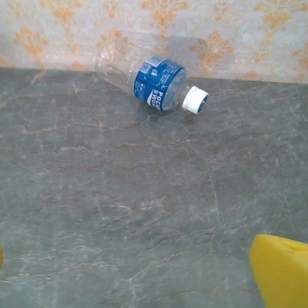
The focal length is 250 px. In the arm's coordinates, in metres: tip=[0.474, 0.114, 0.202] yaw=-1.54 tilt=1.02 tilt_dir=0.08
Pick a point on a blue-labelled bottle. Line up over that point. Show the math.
Blue-labelled bottle: pixel (149, 77)
Spot straight below the gripper: (140, 285)
Error right in the image ~ 0.021 m
Error up in the image ~ 0.228 m
Image right, in the arm's axes = (cos(yaw), sin(yaw)) = (cos(-1.54), sin(-1.54)) = (0.031, -1.000)
Image up, in the arm's axes = (-sin(yaw), cos(yaw)) = (1.000, 0.031)
Move = error right * image right + error up * image up = 0.021 * (0.031, -1.000) + 0.228 * (1.000, 0.031) = (0.229, -0.014) m
Target = tip + move = (0.474, 0.114) + (0.229, -0.014) = (0.703, 0.100) m
Length of the move = sqrt(0.229**2 + (-0.014)**2) = 0.229 m
Already lined up (within 0.02 m)? 0.229 >= 0.02, so no
